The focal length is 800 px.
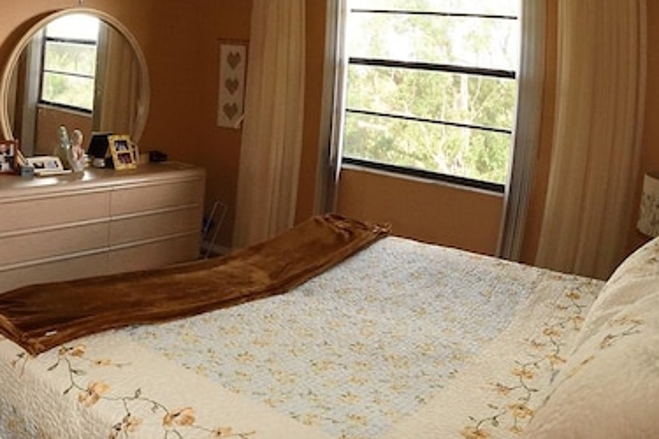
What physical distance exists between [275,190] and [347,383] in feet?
10.4

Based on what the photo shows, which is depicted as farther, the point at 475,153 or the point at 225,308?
the point at 475,153

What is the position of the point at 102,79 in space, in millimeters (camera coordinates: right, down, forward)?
(-1445, -888, 5067)

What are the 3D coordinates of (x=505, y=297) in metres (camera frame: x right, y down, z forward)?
(0.64, 0.29, 2.93)

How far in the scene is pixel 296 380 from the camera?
209 cm

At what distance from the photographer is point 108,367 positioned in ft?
6.69

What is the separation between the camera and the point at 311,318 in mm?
2587

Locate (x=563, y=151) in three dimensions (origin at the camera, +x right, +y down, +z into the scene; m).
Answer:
(1.17, -0.33, 4.11)

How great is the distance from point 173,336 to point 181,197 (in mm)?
2950

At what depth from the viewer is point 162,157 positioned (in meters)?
5.37

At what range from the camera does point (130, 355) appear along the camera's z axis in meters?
2.13

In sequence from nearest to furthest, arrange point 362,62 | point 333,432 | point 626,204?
point 333,432
point 626,204
point 362,62

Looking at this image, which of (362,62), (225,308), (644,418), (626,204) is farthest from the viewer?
(362,62)

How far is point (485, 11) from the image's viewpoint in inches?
181

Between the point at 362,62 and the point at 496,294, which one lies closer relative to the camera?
the point at 496,294

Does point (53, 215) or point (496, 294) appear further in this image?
point (53, 215)

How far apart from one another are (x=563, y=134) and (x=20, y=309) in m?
2.83

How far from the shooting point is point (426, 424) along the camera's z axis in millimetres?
1865

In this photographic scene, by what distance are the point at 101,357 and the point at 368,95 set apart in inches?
129

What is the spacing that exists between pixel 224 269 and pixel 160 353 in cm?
82

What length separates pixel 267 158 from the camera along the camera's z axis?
5.16 metres

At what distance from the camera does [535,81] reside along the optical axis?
425 cm

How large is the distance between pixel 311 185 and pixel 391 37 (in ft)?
3.39
